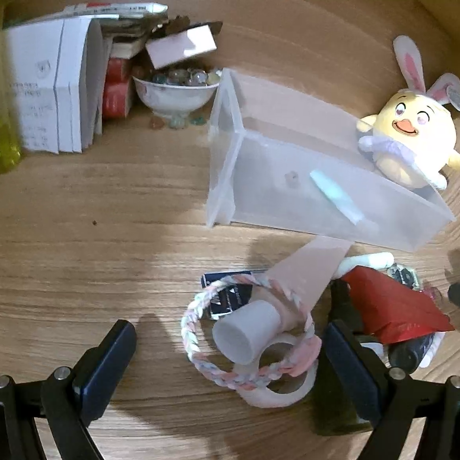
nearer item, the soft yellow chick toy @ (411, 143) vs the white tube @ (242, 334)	white tube
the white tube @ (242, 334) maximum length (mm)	29
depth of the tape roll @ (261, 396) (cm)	9.5
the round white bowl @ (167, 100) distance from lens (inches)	8.5
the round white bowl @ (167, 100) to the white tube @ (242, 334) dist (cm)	24.4
